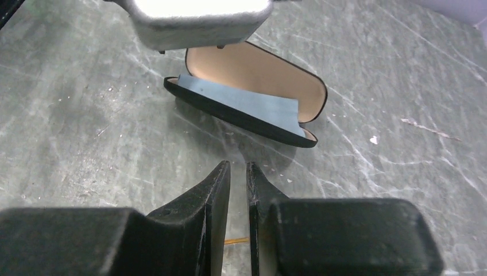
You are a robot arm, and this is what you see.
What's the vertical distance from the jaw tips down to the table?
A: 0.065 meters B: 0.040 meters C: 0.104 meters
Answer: C
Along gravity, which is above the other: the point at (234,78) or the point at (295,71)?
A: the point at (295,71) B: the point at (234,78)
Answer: A
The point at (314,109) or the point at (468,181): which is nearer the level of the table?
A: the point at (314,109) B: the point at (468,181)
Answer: B
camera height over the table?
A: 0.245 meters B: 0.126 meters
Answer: A
